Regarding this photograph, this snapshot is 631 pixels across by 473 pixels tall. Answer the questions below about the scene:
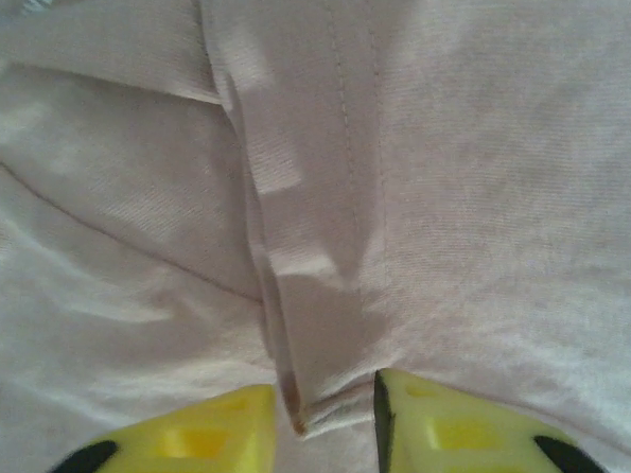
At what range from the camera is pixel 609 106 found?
9.6cm

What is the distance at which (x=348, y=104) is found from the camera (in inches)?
3.68

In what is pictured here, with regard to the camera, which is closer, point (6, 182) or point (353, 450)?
point (6, 182)

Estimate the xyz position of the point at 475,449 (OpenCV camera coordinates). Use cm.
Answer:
(2.5, 3.3, 6.3)

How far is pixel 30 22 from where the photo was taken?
87 mm

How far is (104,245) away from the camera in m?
0.101

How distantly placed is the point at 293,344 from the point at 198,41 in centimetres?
7.2

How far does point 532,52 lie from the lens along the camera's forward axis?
9.2 cm

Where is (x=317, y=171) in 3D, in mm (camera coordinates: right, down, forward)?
(1, -15, 97)

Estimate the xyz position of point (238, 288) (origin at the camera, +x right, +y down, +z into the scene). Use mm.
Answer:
(-19, 13, 105)

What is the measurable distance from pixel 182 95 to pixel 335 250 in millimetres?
49

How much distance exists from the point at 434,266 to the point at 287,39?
2.50 inches

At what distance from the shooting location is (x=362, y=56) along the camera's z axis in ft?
0.299

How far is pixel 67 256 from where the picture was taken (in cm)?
10.2

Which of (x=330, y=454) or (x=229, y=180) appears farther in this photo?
(x=330, y=454)

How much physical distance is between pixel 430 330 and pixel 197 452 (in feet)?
0.216

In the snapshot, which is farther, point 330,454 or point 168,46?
point 330,454

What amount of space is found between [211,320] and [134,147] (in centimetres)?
4.6

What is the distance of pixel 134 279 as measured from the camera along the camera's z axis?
4.08 inches

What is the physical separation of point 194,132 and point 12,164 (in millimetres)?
43

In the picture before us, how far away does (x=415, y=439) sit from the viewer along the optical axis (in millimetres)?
62
